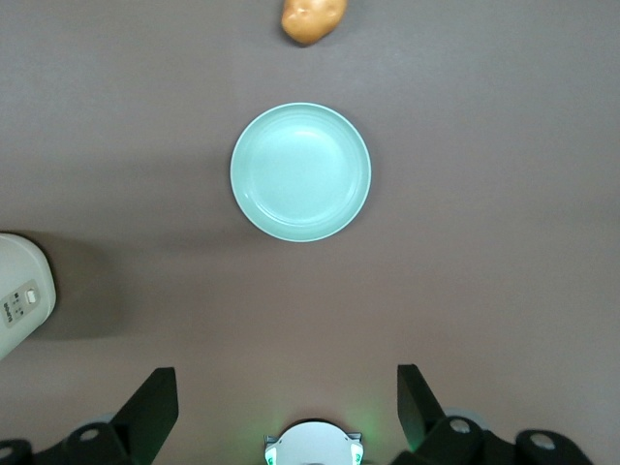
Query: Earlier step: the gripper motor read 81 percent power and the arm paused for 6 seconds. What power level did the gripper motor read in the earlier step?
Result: The gripper motor read 81 percent power.
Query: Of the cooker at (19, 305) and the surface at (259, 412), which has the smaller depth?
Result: The cooker at (19, 305)
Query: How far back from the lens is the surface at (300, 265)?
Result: Around 59.8 cm
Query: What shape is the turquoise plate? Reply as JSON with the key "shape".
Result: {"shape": "circle"}
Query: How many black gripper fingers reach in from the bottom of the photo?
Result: Two fingers.
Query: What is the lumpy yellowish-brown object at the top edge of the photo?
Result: It looks like a potato.
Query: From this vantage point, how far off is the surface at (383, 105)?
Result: Around 52.4 cm
